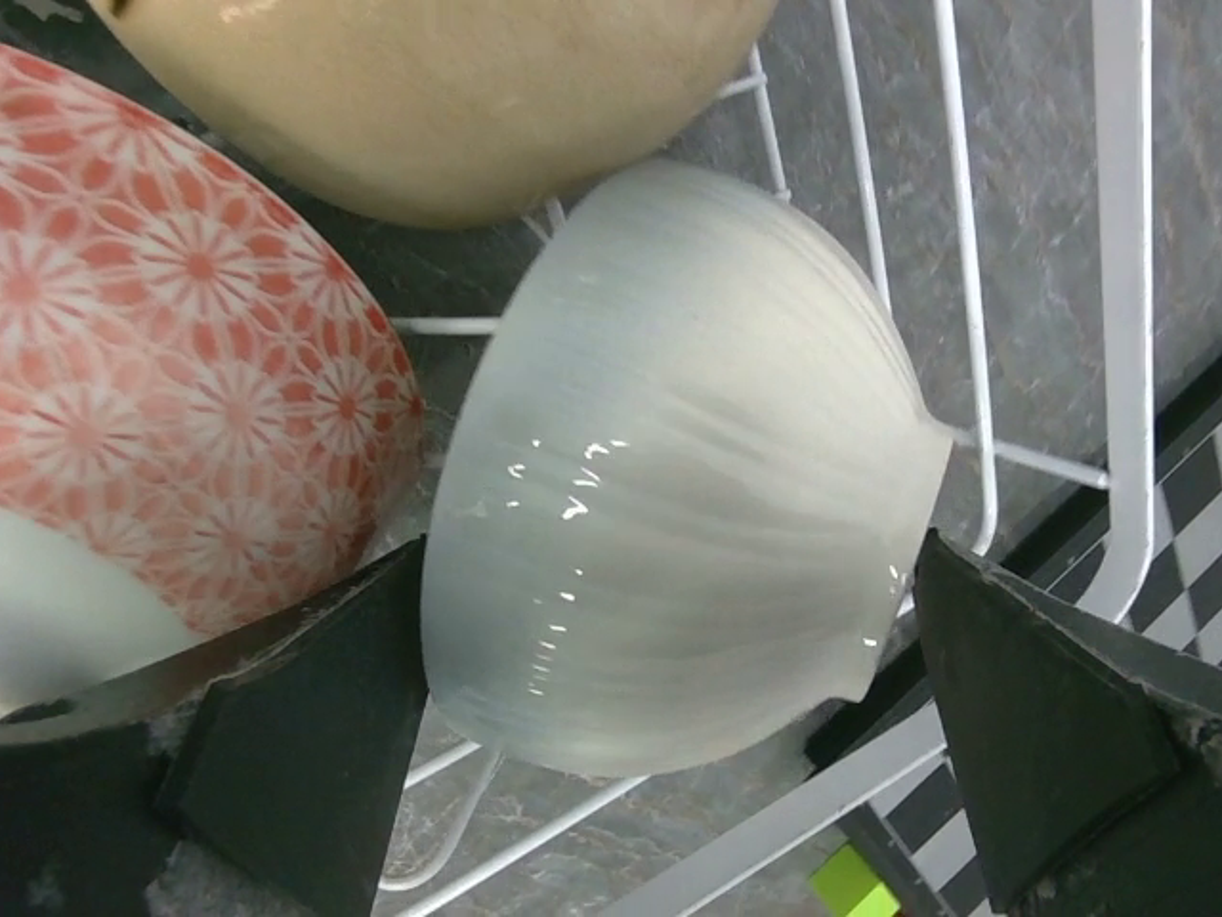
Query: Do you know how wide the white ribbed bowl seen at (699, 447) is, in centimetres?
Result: 7.3 centimetres
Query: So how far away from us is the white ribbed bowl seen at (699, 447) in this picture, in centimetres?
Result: 11.3 centimetres
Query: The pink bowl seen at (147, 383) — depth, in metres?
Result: 0.092 metres
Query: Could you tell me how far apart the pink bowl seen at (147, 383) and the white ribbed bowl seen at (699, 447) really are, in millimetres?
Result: 66 millimetres
